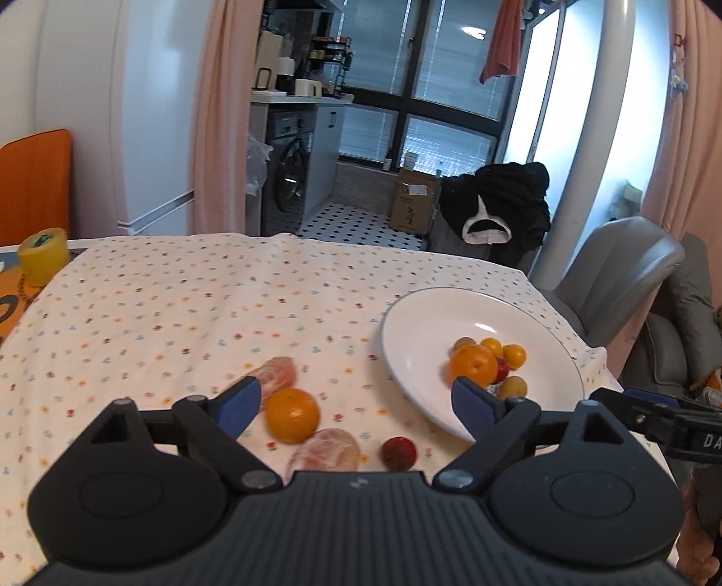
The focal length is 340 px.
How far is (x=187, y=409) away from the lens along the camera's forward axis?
0.088m

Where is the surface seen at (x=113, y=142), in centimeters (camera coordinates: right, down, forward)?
(-63.2, -41.1, 62.2)

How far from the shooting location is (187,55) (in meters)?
0.706

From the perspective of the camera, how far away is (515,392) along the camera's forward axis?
26.4cm

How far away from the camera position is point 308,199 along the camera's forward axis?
2250 millimetres

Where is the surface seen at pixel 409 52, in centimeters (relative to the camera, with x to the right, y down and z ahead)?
(40.9, -196.3, 209.9)

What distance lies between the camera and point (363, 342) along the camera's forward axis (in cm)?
32.4

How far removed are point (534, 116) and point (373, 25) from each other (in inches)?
60.77

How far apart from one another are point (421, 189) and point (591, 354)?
216.2 centimetres

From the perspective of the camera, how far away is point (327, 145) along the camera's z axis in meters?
2.262

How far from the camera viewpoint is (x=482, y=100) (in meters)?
2.158

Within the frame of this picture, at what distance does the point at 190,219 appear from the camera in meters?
1.056

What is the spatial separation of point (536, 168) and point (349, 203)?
6.044 ft

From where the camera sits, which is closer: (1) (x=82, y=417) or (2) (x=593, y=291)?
(1) (x=82, y=417)

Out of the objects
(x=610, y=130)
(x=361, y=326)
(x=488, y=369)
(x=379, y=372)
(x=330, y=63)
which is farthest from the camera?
(x=330, y=63)

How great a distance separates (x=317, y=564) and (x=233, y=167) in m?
1.265

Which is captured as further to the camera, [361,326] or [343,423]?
[361,326]

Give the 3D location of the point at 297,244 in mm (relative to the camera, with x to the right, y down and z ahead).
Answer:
(-85, -79, 458)

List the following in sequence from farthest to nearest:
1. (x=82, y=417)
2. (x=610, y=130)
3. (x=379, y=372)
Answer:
(x=610, y=130)
(x=379, y=372)
(x=82, y=417)

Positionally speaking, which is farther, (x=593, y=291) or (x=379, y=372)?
(x=593, y=291)

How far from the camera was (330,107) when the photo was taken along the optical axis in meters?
2.035

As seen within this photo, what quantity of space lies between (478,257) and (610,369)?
709 mm

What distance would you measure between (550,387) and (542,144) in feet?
5.619
